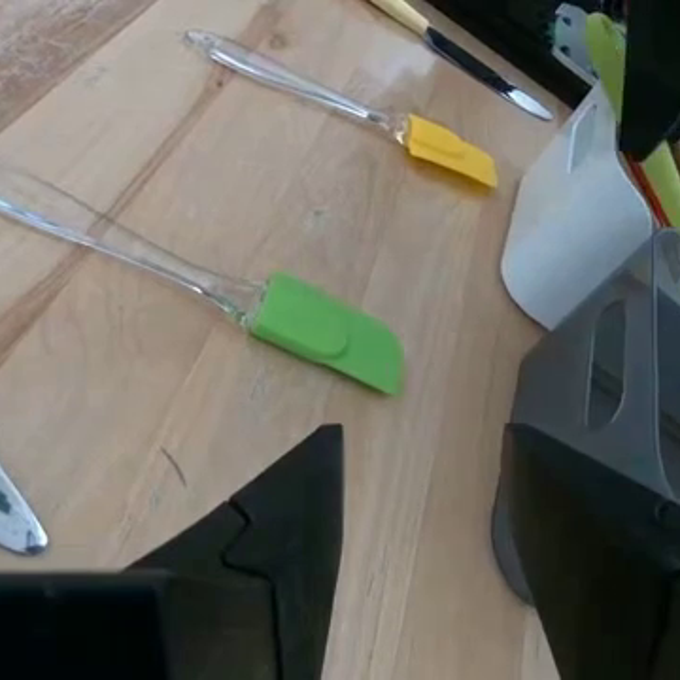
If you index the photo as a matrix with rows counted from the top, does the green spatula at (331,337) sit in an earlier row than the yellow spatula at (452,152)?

no

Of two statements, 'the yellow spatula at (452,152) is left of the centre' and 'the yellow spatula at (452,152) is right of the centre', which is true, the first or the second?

the second

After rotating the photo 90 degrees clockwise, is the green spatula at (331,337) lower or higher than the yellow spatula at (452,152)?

higher

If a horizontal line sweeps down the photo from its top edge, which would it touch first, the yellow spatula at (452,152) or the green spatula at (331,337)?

the yellow spatula

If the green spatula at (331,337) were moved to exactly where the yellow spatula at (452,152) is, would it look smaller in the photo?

yes

